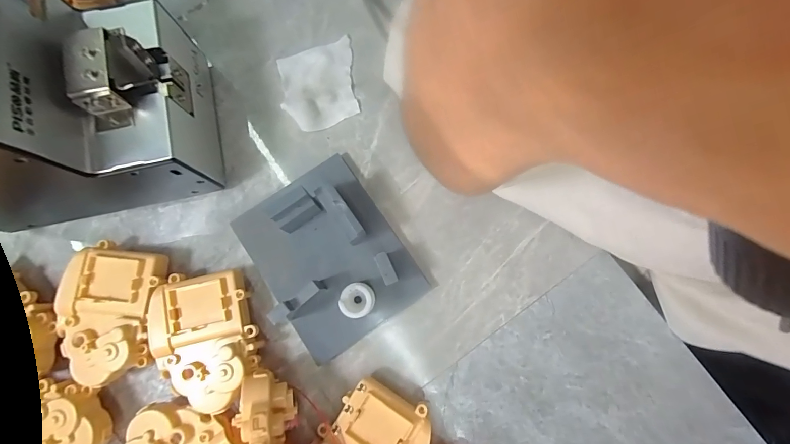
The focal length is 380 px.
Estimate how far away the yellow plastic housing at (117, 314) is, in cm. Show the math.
Endpoints: (102, 240), (101, 387)
Actual span ≈ 11.4 cm
Apparent span = √((102 − 101)² + (387 − 240)²) = 147 px
Distance = focal length × actual span ÷ apparent span = 380 × 11.4 ÷ 147 = 29.5 cm
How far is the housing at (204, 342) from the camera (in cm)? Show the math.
Endpoints: (210, 273), (210, 415)
Actual span ≈ 10.8 cm
Apparent span = 415 − 273 = 142 px
Distance = focal length × actual span ÷ apparent span = 380 × 10.8 ÷ 142 = 28.9 cm
